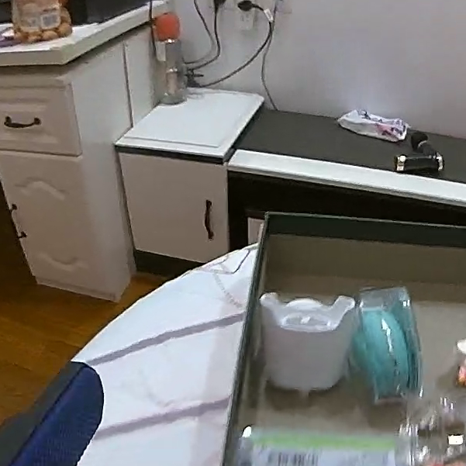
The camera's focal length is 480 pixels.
Prompt: To spot the dark-rimmed tray @ (432, 235) near the end of an edge-to-edge sweep of the photo, should the sweep begin at the left or right edge?
Response: left

Prompt: After a left-right mirror of this image, would the teal spool sit in the right or left half?
Response: left

